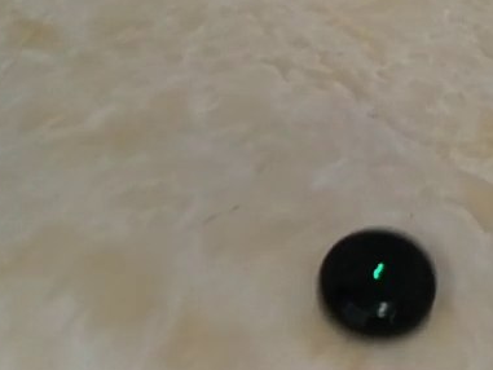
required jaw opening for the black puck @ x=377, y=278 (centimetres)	5
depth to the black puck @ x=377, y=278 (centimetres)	27
